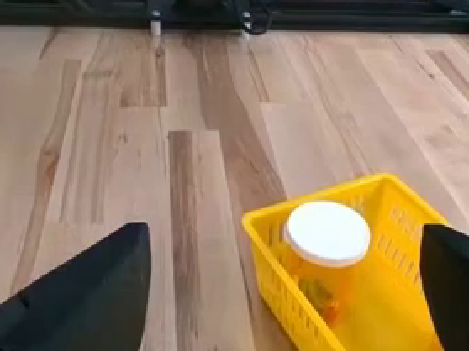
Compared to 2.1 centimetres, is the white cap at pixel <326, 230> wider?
Yes
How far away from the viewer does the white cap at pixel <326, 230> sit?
Roughly 29.2 centimetres from the viewpoint.
